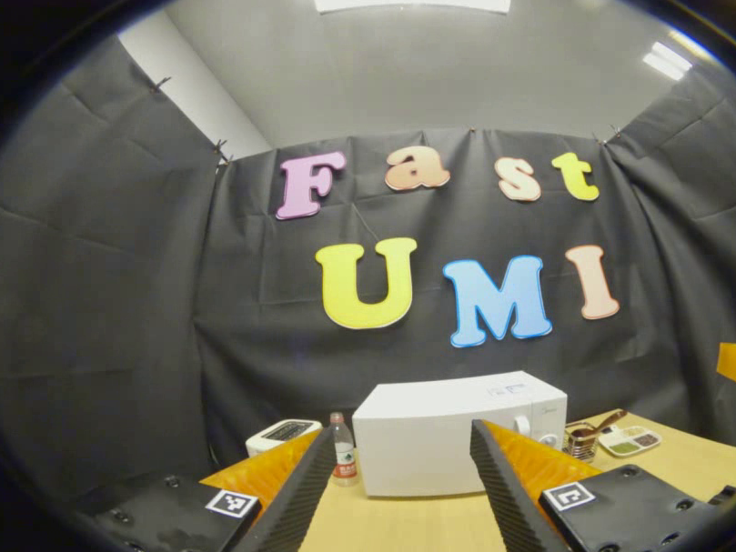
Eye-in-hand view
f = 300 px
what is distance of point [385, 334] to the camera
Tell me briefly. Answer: The photo places point [385, 334] at a depth of 921 millimetres.
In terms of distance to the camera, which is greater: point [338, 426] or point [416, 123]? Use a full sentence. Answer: Of point [338, 426] and point [416, 123], the more distant from the viewpoint is point [416, 123].
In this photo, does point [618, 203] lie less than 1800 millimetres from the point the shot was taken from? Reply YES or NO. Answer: YES
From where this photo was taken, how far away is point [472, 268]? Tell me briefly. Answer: The photo places point [472, 268] at a depth of 945 millimetres.
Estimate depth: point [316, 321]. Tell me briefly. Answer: Looking through the camera, point [316, 321] is about 944 millimetres away.
